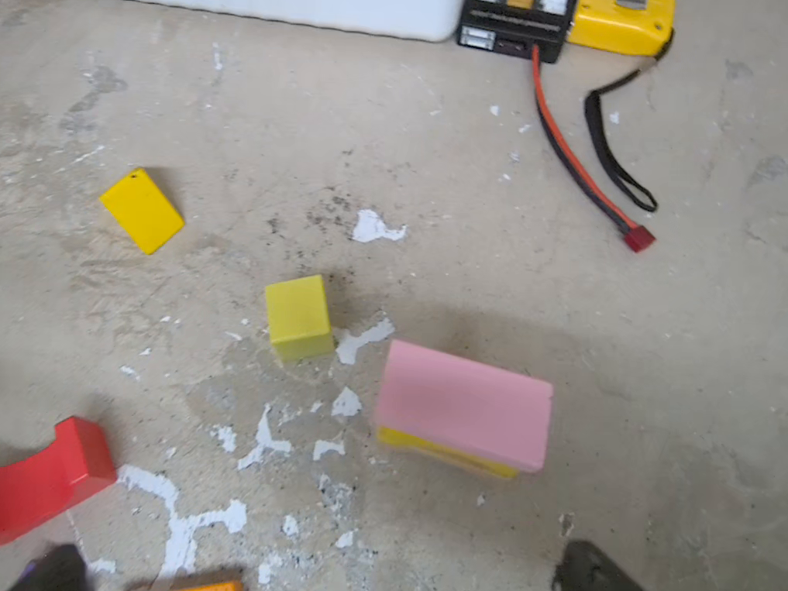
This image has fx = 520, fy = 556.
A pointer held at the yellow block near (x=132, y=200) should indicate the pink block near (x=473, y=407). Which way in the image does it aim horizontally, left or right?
Right.
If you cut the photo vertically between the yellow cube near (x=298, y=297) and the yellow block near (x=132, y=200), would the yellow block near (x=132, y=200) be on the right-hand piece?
No.
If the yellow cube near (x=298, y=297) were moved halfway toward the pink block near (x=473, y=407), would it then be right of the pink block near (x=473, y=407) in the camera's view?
No.
